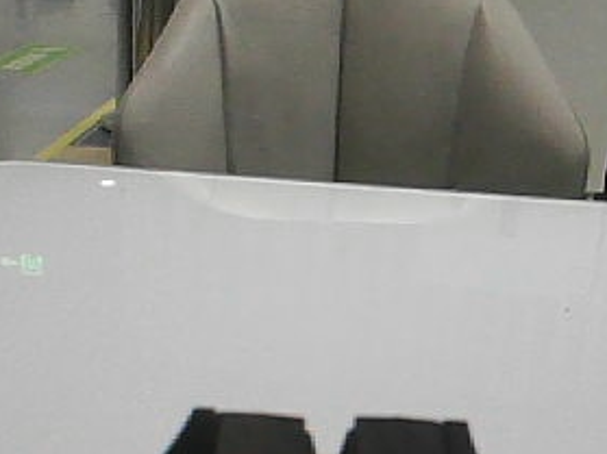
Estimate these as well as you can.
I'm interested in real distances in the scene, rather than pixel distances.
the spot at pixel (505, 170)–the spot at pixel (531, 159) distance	0.03 m
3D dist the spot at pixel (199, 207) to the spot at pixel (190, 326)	0.23 m
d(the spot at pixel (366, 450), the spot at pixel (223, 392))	0.46 m
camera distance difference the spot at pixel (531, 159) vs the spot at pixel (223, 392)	0.55 m
